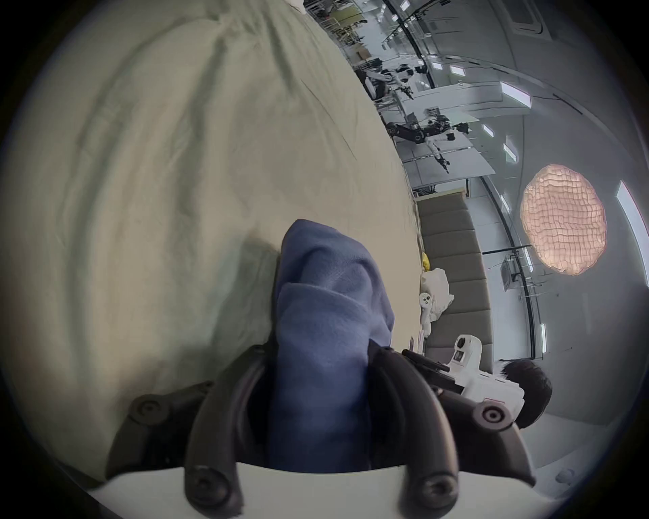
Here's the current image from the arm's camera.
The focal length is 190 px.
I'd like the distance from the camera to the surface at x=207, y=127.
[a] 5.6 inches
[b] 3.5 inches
b
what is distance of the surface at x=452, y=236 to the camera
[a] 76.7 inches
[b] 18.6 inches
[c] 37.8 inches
c
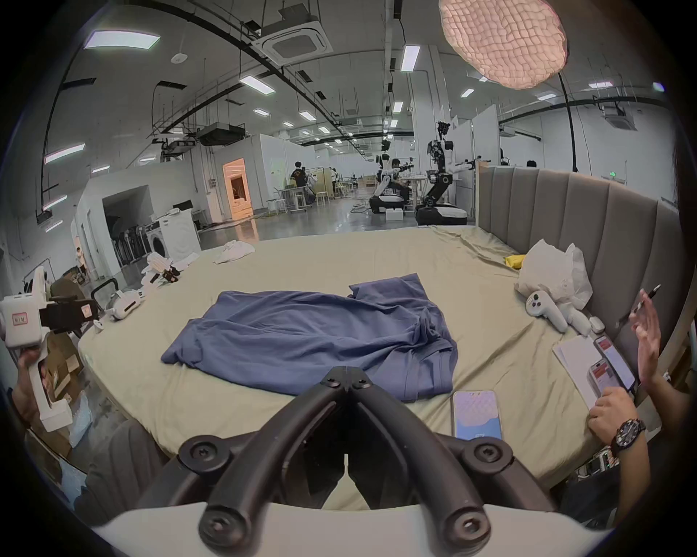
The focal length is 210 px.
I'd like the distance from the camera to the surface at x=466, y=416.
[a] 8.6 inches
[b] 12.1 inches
a
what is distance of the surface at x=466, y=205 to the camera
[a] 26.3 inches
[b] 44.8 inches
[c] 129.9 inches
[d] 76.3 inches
c
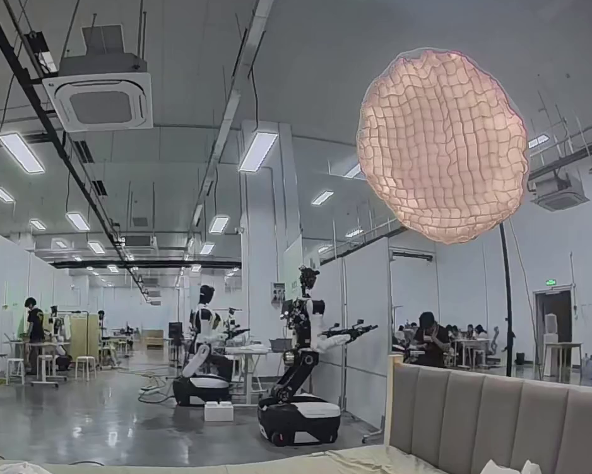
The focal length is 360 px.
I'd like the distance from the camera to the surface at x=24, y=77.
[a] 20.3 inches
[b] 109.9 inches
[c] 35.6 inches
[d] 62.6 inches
b
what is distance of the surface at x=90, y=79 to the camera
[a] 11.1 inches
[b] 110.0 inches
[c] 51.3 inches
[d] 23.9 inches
b
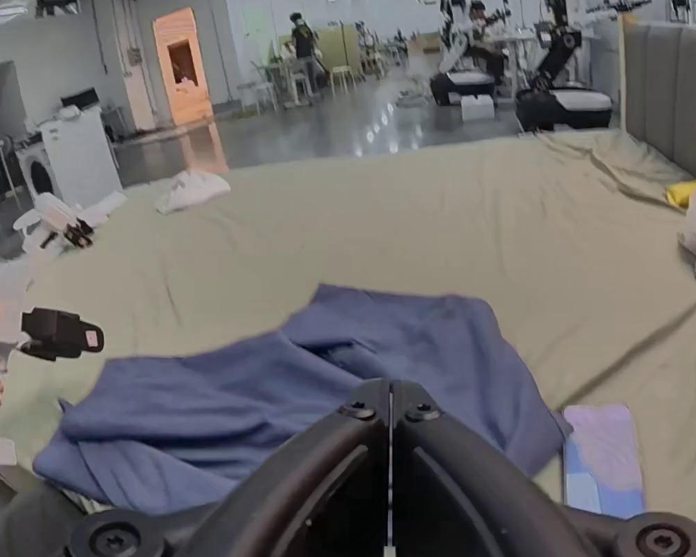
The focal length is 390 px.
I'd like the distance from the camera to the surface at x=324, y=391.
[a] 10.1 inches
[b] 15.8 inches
b
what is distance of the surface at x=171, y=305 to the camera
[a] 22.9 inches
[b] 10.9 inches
a
